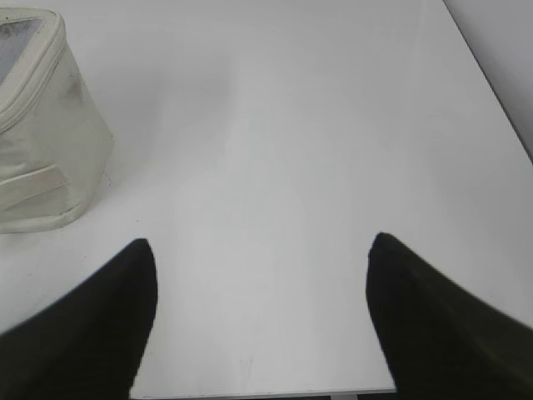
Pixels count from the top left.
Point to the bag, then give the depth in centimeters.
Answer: [42, 142], 30.4 cm
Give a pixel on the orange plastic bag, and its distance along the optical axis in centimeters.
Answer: I don't see any orange plastic bag in this image.
